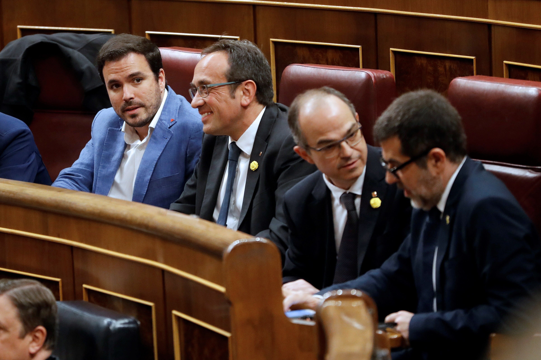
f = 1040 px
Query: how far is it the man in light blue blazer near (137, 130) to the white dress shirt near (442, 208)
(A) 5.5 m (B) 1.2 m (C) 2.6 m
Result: B
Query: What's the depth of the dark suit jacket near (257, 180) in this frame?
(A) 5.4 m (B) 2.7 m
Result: B
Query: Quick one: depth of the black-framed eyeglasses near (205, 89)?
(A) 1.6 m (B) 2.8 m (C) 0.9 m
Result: B
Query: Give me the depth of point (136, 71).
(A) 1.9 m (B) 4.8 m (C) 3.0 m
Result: C
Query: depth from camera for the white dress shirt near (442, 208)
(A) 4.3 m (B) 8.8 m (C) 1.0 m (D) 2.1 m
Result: D
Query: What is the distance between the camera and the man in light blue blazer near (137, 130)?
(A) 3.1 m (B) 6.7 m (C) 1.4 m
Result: A
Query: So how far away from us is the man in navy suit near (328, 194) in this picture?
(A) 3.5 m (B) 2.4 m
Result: B
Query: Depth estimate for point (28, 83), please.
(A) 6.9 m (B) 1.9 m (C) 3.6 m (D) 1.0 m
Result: C
